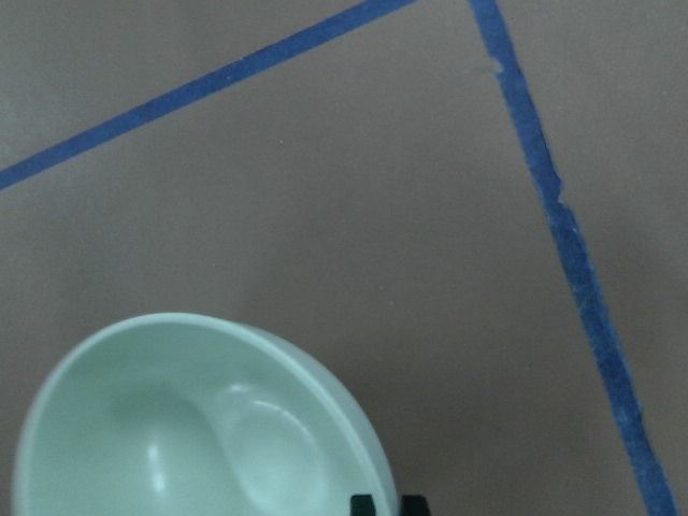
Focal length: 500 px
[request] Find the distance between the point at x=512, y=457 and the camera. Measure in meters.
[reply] about 0.189 meters
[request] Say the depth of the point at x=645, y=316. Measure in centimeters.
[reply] about 17.9 centimeters
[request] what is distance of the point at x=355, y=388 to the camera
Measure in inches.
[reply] about 8.1 inches
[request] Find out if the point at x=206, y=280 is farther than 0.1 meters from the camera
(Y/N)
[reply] Y
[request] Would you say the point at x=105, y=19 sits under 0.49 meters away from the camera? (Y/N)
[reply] Y
